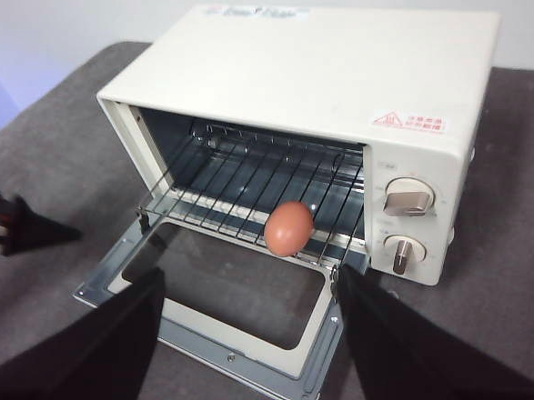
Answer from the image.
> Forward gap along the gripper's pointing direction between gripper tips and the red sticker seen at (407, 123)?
Around 20.2 cm
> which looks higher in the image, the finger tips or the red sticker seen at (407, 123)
The red sticker seen at (407, 123)
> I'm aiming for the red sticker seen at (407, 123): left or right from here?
Right
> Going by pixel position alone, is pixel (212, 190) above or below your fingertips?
Above
